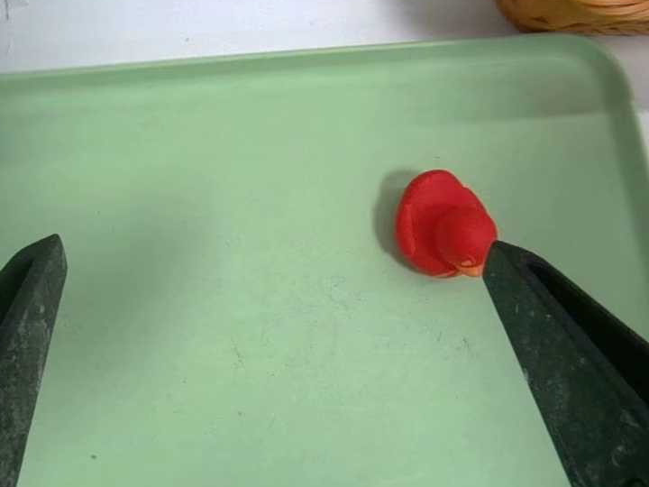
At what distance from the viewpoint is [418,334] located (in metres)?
0.29

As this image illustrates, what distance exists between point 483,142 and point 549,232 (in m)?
0.06

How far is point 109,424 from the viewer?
0.819ft

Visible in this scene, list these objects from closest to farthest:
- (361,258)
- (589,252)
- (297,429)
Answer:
(297,429)
(361,258)
(589,252)

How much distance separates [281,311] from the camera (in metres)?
0.28

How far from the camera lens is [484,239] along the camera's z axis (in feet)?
0.88

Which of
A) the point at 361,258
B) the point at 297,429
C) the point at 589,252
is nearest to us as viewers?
the point at 297,429

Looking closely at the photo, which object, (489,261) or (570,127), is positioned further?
(570,127)

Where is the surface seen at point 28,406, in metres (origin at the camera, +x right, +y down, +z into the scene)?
(-0.050, 0.028, 0.091)

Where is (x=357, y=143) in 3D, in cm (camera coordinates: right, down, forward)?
(1.5, -5.1, 31.0)

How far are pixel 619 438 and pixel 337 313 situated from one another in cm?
20.5

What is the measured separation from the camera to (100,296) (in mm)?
261

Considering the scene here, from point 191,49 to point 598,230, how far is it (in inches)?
9.25

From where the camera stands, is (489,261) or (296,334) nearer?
(489,261)

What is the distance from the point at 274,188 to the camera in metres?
0.29

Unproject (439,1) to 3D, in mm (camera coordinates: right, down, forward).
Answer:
(62, -134, 344)

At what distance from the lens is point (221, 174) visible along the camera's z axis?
28.9cm

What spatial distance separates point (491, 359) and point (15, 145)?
0.844 feet

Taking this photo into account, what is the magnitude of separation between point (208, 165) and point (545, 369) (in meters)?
0.21

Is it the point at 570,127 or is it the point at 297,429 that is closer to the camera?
the point at 297,429

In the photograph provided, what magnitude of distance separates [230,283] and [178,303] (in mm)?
27

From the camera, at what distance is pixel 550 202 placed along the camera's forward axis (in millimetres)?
330

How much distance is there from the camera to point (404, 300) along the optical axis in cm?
29.7
